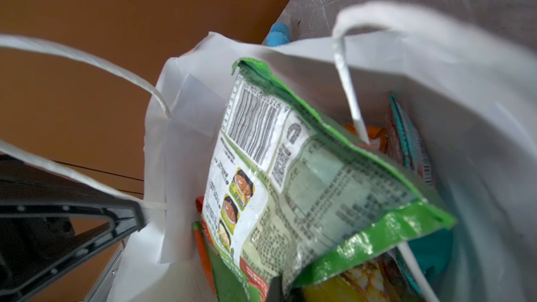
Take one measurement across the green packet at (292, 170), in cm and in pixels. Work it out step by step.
Real size ≈ 10.6 cm
Edges: (235, 82), (354, 265)
Apparent size = √((354 − 235)² + (265 − 82)²) = 218 px
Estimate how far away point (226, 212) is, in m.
0.123
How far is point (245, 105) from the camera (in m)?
0.119
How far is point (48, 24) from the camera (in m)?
0.319
